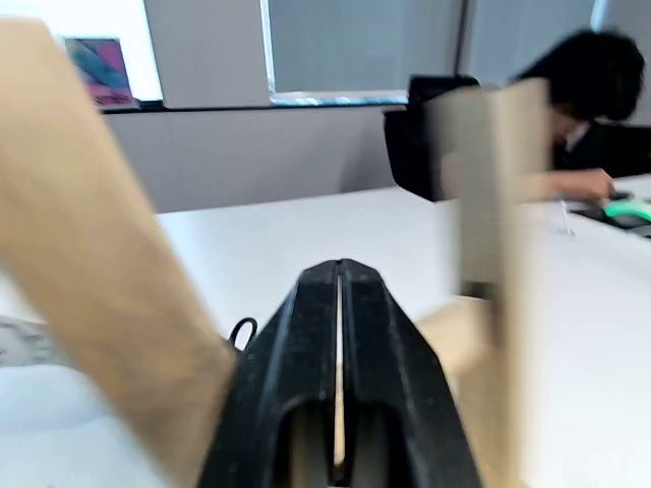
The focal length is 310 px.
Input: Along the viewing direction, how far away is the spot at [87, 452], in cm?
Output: Around 21.7 centimeters.
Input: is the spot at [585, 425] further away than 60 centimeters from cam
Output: no
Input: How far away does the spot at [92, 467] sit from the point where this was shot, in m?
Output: Estimated at 0.207 meters.
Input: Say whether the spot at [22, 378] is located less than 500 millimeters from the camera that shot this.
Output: yes
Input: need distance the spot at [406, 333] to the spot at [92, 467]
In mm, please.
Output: About 261 millimeters, straight-line.
